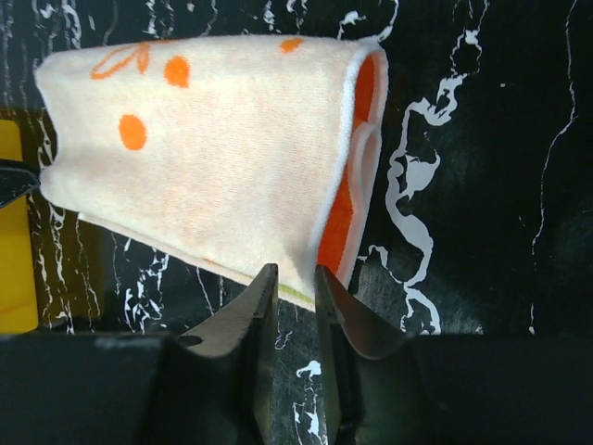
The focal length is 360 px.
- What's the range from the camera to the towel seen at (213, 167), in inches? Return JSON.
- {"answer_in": 7.8}
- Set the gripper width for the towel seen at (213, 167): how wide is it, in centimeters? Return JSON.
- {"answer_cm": 12.7}
